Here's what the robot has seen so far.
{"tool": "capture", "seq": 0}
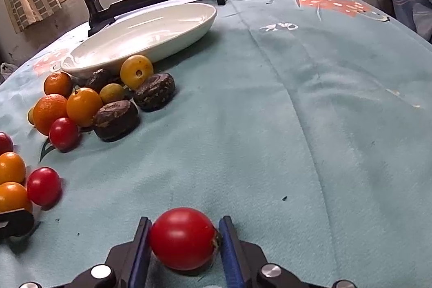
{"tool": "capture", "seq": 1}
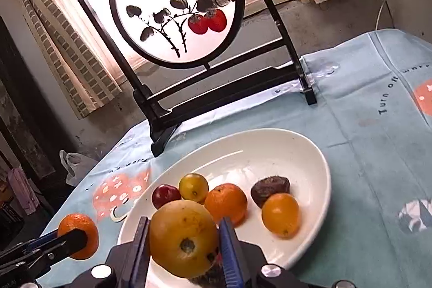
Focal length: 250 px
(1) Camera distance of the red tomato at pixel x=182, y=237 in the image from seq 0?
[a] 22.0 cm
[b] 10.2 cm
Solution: b
